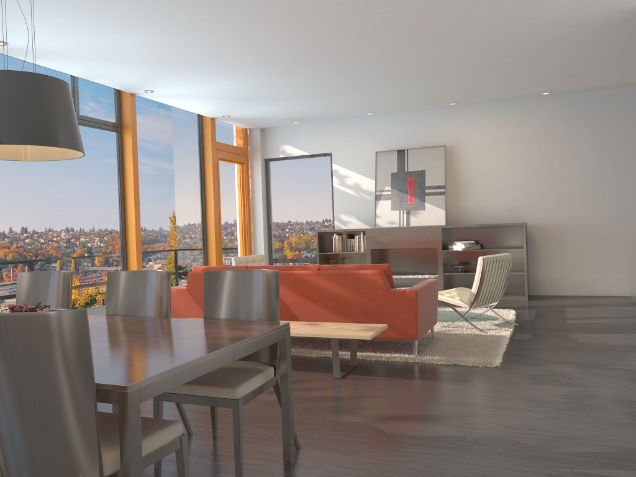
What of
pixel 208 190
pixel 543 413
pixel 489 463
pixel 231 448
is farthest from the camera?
pixel 208 190

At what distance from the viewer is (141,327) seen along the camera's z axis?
2.80m

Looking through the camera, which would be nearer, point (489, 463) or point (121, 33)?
point (489, 463)

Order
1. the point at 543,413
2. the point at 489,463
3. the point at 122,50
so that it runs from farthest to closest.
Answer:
the point at 122,50, the point at 543,413, the point at 489,463

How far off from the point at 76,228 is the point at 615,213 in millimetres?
7664

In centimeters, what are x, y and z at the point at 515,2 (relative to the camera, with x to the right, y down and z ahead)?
(177, -207, 493)

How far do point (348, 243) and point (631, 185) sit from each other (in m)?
4.44

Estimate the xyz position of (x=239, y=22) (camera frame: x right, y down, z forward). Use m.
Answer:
(-0.74, -1.98, 5.16)

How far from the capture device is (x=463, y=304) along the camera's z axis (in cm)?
588

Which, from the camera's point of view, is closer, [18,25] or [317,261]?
[18,25]

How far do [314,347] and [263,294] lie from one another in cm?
242

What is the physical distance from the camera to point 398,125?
959 cm

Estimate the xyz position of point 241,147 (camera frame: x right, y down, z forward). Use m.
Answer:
(-1.44, -1.62, 10.35)

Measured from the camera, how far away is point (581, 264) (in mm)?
8527

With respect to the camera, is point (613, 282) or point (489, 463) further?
point (613, 282)

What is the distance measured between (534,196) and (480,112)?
163 centimetres

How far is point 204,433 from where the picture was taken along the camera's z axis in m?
3.24

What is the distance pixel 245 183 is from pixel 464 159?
4026 millimetres

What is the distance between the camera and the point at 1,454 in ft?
5.70

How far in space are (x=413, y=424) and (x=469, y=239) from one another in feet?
20.2

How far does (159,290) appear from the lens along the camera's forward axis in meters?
3.31

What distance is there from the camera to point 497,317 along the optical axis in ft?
21.5

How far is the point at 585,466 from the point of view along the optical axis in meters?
2.62
